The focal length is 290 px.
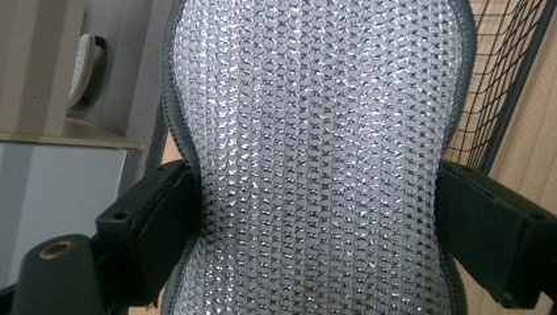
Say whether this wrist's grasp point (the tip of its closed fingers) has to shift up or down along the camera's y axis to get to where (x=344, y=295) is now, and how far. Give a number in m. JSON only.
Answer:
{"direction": "down", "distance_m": 0.032}

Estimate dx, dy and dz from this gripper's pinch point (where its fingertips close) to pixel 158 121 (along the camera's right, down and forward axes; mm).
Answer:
(-495, -154, 1032)

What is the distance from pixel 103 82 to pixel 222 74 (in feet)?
5.118

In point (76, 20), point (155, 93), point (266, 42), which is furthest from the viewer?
point (155, 93)

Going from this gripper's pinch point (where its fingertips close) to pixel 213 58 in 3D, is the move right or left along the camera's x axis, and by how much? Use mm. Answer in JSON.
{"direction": "left", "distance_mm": 27}

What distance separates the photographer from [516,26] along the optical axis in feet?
0.611

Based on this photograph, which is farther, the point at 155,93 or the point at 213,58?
the point at 155,93

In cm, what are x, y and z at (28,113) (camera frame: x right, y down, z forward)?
(-81.3, -14.4, 91.7)

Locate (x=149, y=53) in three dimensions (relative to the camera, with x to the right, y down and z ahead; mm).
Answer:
(-541, -437, 1184)

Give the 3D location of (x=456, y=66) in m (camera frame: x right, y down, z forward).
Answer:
(0.049, -0.026, 0.079)

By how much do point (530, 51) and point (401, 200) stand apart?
0.319ft

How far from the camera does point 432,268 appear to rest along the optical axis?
0.081m

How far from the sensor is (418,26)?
7.6 centimetres

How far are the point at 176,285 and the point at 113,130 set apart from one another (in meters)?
1.432

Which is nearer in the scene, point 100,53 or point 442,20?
point 442,20

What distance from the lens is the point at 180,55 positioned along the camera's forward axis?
8.0 centimetres

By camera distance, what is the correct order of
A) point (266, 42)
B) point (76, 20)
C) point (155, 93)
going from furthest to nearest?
1. point (155, 93)
2. point (76, 20)
3. point (266, 42)

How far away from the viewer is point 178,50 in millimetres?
80

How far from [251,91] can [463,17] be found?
62 millimetres

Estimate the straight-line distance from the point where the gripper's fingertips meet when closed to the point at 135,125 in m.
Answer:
1.277

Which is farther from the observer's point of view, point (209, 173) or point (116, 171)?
point (116, 171)

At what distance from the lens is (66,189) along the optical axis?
104.8cm

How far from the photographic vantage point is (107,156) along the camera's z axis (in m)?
1.132

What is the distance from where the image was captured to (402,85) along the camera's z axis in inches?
3.04

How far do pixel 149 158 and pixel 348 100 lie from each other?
1228 millimetres

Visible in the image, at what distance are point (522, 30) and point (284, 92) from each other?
19.6 centimetres

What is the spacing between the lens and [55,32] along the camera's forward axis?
91.7 centimetres
